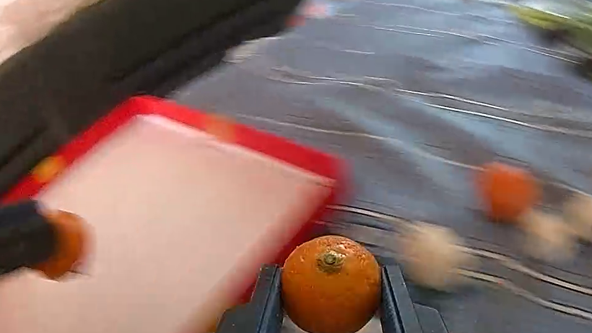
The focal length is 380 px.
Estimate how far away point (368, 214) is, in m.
0.24
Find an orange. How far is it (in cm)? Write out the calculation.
Position in the image: (329, 278)
Edge pixels: (281, 286), (380, 286)
Apparent span = 380 - 281 = 99 px
Real span: about 2.9 cm
Distance = focal length * real span / apparent span = 380 * 2.9 / 99 = 11.1 cm
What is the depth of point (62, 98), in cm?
78.7
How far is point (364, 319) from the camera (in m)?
0.10
